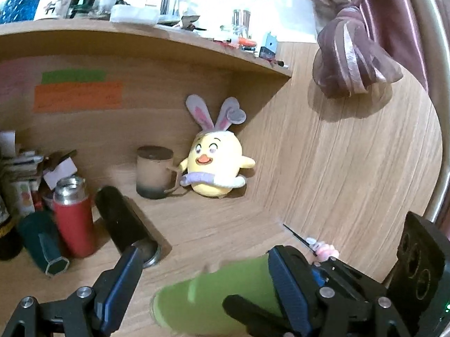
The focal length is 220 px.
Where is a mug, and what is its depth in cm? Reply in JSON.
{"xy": [154, 165], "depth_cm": 48.4}
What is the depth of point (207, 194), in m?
0.56
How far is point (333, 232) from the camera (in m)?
0.41
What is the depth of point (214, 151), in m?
0.53
